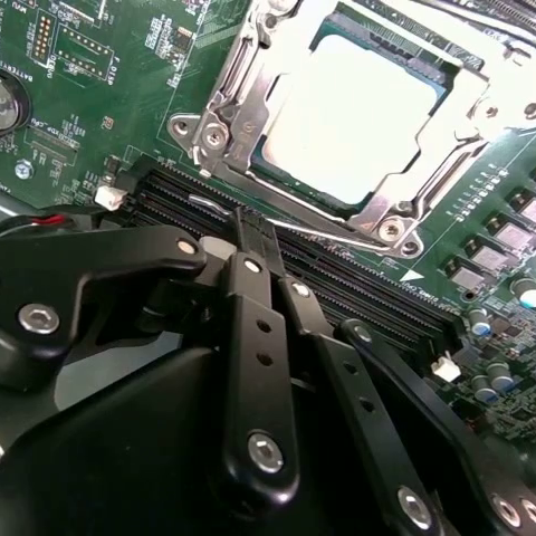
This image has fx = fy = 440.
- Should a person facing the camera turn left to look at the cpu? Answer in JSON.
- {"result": "yes"}
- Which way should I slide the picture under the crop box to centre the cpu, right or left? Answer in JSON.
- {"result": "left"}
